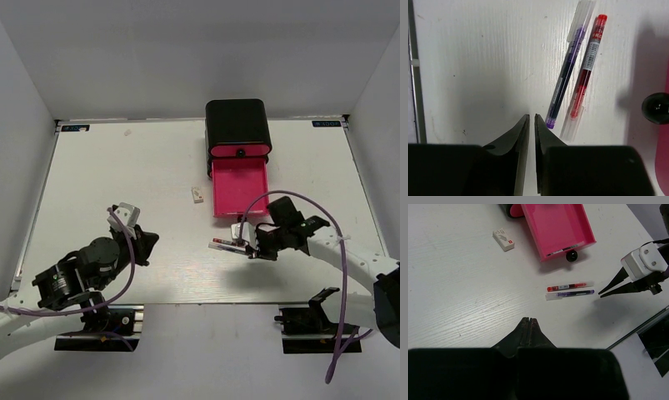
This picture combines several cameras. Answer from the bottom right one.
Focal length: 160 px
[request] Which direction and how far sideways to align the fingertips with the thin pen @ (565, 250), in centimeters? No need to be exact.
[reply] 8 centimeters right
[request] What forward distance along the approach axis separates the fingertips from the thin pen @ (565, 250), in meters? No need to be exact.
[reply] 0.26 meters
